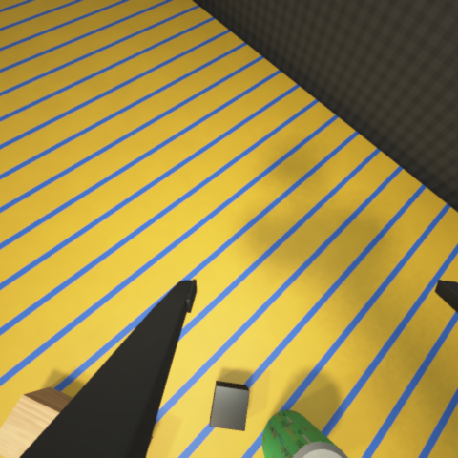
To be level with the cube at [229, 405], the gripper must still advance 4 in.
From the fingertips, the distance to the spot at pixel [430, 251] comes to 17 in.
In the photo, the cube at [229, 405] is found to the left of the gripper.
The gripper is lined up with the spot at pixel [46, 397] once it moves 10 in to the left and 9 in down.
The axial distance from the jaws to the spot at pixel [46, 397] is 4 in.
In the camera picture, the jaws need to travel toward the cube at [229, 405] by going down.
